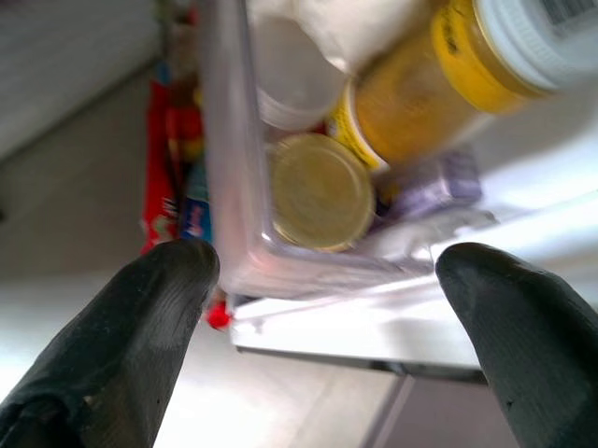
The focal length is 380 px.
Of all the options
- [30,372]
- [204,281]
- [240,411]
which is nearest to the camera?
[30,372]

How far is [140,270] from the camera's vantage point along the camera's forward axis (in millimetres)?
74

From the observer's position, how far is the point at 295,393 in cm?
80.5

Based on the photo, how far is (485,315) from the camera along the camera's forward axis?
81 mm

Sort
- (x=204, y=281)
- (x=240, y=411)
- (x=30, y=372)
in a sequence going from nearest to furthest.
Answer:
(x=30, y=372) < (x=204, y=281) < (x=240, y=411)

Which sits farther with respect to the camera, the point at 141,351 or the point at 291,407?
the point at 291,407

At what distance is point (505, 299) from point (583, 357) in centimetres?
1.6

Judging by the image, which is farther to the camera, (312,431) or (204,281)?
(312,431)

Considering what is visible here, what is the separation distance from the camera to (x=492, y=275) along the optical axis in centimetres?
7.8

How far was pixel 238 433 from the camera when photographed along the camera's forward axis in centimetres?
74.3

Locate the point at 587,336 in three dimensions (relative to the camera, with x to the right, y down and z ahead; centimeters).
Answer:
(4.8, 1.9, 6.2)

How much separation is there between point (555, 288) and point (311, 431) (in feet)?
2.798

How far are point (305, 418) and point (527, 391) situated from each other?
83.0cm

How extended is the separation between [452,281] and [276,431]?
80.1cm

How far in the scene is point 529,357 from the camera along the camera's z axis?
0.069m

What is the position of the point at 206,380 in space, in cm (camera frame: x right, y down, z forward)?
(-18.1, 31.7, 74.2)

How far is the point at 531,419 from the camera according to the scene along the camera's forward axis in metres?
0.070

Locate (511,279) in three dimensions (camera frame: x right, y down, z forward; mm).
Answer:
(41, 12, 73)

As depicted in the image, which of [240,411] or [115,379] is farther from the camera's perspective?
[240,411]

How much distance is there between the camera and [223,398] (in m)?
0.744

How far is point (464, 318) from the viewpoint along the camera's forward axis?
94mm
